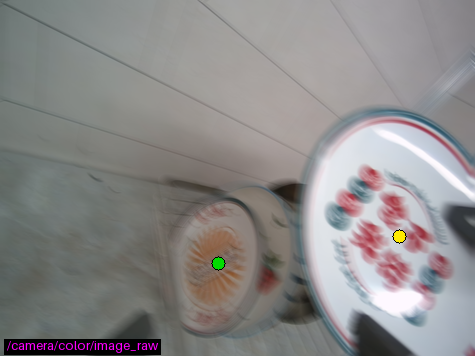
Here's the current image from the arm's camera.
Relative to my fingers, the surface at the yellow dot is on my right.
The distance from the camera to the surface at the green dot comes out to 30.6 cm.
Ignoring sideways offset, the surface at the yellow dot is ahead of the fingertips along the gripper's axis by 8.9 cm.
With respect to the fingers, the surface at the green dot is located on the left.
